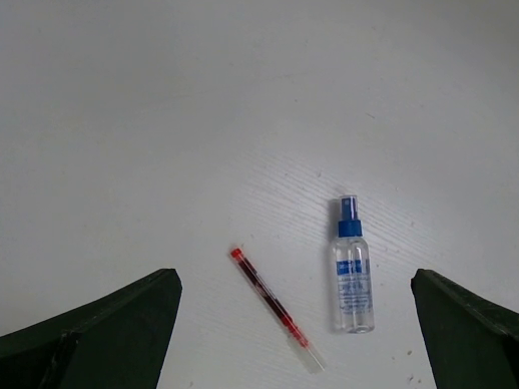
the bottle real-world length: 5 inches.
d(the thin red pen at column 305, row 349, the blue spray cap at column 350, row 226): 5 inches.
